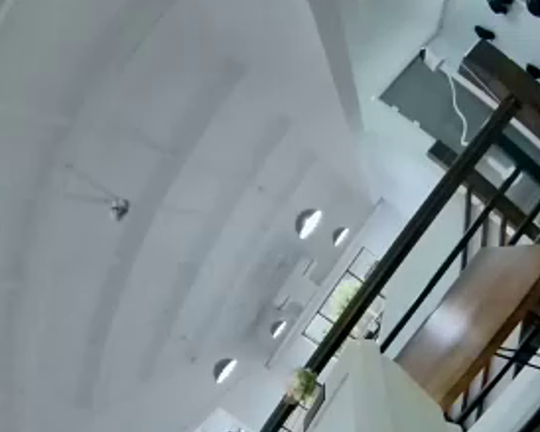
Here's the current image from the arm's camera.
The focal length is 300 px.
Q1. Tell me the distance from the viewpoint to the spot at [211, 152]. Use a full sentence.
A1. The spot at [211, 152] has a depth from the camera of 5.952 m.

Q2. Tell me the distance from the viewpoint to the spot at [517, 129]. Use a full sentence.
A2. The spot at [517, 129] has a depth from the camera of 4.300 m.

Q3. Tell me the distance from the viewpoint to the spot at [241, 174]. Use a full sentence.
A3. The spot at [241, 174] has a depth from the camera of 6.735 m.

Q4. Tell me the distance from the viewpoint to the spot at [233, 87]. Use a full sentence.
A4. The spot at [233, 87] has a depth from the camera of 5.469 m.

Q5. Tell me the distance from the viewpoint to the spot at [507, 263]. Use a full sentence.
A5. The spot at [507, 263] has a depth from the camera of 0.886 m.

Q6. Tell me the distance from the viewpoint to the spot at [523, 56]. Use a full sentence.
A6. The spot at [523, 56] has a depth from the camera of 3.722 m.

